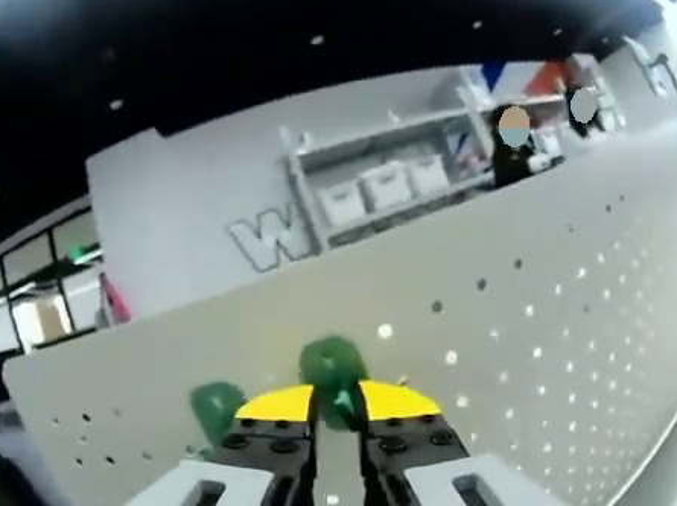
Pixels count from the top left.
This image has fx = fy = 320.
Q1. Can you tell how far pixel (x=530, y=304) is from the camera?
A1. 146 mm

Q2. How much deeper does pixel (x=183, y=205) sit in the image than pixel (x=76, y=64)?
A2. 1100 mm

Q3. Is pixel (x=105, y=426) less than 200 mm out from the lens?
A3. yes

Q4. Let me know the depth of pixel (x=127, y=6).
A4. 1146 mm

Q5. For this image, determine the depth of pixel (x=484, y=64).
A5. 3013 mm

Q6. i need the depth for pixel (x=563, y=421)
A6. 151 mm

